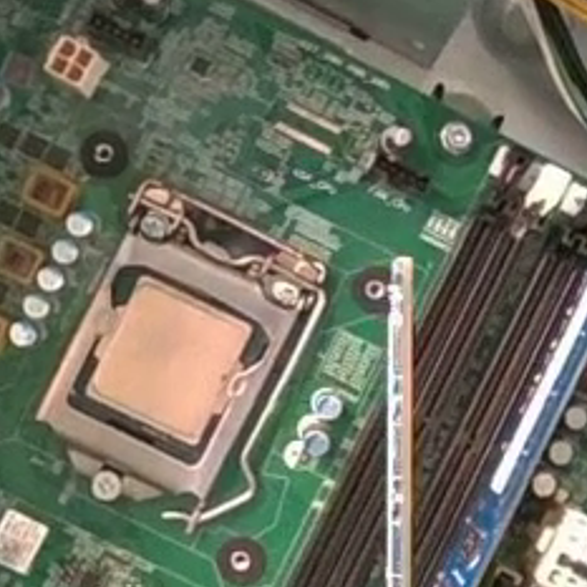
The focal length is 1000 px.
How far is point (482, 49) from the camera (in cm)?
26.6
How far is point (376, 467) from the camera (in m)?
0.247
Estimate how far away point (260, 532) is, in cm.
25.0
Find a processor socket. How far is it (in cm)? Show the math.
Position in the image: (177, 356)
Opposite edges: (121, 473), (240, 225)
Apparent size = √((240 − 121)² + (473 − 225)²) = 275 px
Physical size ≈ 6.7 cm
Depth = focal length × physical size / apparent size = 1000 × 6.7 / 275 = 24.4 cm
